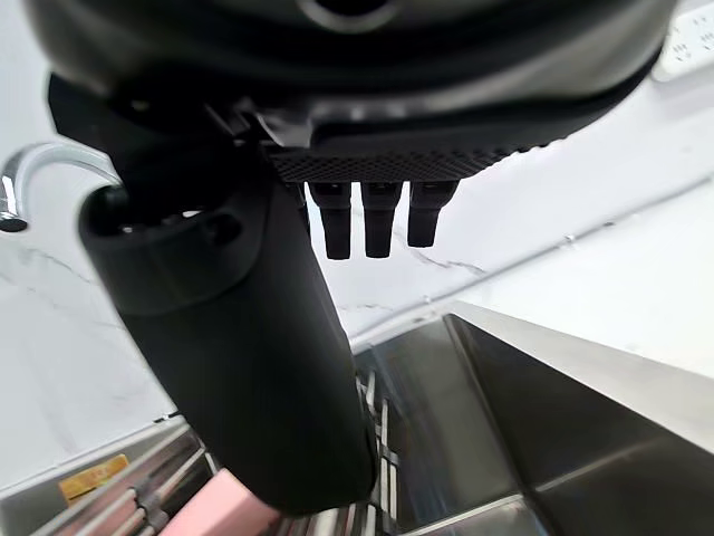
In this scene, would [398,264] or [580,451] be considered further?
[398,264]

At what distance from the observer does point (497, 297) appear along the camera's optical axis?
18.22 inches

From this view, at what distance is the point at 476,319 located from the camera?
23.7 cm

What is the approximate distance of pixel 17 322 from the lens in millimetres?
581

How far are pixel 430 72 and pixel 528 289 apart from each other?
47.1 cm

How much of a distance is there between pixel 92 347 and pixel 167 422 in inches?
7.33

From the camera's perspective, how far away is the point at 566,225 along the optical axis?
1.529ft

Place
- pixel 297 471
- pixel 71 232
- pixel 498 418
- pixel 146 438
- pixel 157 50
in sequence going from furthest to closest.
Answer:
pixel 71 232, pixel 146 438, pixel 498 418, pixel 297 471, pixel 157 50

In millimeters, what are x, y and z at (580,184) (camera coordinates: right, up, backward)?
(304, 125, -463)

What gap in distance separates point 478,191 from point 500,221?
0.176 feet

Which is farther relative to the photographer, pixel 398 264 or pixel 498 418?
pixel 398 264

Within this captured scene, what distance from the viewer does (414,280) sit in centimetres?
49.5

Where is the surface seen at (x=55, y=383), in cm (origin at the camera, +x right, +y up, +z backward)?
(-53.3, -18.8, -57.7)

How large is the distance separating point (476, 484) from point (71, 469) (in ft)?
1.74

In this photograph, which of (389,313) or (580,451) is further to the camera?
(389,313)

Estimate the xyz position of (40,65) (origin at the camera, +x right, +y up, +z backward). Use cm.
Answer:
(-50.8, 33.3, -51.3)

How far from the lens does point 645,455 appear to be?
0.338 ft

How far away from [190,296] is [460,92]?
0.05 metres

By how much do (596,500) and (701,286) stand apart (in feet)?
1.44

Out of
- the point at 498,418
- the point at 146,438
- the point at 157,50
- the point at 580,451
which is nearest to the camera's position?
the point at 157,50

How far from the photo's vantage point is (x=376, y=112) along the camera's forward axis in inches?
1.97

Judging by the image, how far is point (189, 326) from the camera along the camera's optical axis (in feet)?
0.17

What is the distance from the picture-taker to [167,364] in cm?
5.3
